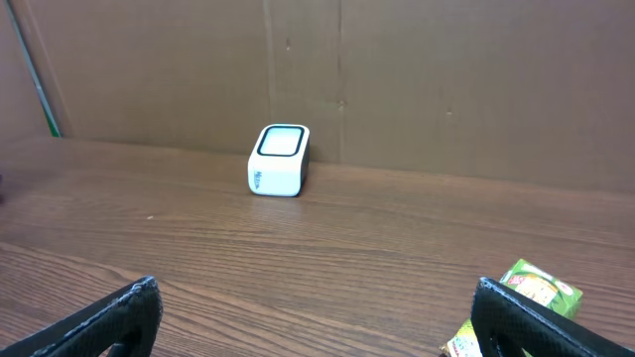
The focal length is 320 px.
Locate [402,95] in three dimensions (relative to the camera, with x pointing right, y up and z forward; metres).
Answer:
(0.157, 0.145, 0.573)

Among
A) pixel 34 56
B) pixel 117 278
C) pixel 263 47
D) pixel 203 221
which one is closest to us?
pixel 117 278

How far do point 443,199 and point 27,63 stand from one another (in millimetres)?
1082

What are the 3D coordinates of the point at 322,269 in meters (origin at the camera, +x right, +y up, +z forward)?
(0.010, -0.108, 0.376)

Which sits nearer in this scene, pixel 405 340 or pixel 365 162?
pixel 405 340

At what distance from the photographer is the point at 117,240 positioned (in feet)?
1.443

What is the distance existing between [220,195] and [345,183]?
0.715ft

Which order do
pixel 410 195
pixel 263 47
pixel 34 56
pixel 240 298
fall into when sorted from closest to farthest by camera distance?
pixel 240 298 < pixel 410 195 < pixel 263 47 < pixel 34 56

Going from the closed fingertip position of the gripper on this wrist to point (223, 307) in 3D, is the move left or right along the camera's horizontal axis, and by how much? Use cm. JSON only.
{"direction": "left", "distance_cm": 9.3}

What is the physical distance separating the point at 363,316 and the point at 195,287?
185 mm

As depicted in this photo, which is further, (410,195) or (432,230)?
(410,195)

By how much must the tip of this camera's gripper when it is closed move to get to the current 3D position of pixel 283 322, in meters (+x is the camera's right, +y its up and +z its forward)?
(-0.030, -0.106, 0.214)

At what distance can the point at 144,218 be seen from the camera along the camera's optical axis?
0.489 m

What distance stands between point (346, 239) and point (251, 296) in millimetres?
145

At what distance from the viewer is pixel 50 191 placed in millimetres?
580

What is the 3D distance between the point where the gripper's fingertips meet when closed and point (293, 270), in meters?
0.291

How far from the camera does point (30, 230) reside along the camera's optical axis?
1.530 feet

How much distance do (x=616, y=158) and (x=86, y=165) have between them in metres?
0.996

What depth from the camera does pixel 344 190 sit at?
1.807 feet

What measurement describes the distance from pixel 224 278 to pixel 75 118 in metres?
0.791

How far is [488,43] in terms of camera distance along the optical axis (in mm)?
499

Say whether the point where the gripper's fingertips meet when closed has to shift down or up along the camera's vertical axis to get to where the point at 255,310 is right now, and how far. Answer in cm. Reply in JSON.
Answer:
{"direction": "down", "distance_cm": 10.1}

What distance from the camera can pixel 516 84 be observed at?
1.673 feet

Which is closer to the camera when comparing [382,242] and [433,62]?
[382,242]

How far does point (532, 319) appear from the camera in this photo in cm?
6.9

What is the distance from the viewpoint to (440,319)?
1.003 feet

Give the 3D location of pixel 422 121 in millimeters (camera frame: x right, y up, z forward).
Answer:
(194, 100, 580)
